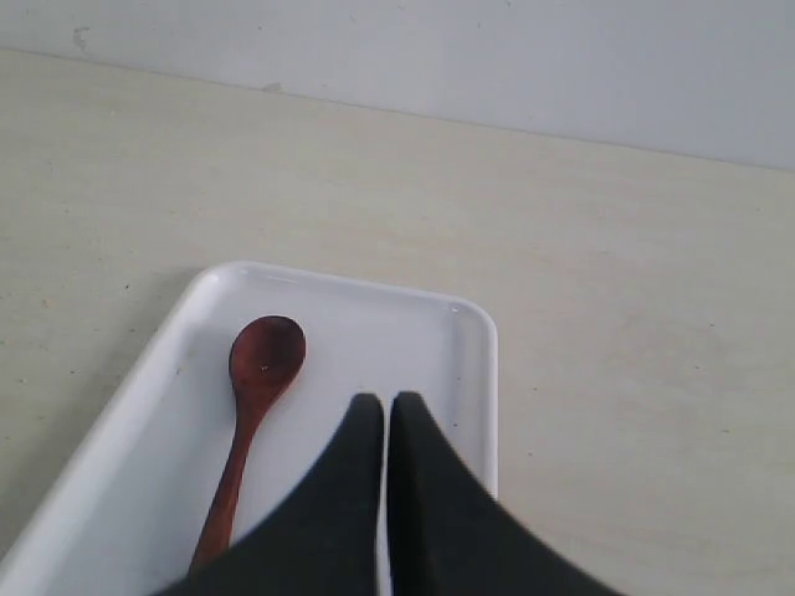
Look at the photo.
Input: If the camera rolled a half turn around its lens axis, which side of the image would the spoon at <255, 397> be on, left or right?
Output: right
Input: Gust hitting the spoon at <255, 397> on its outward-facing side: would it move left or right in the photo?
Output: right
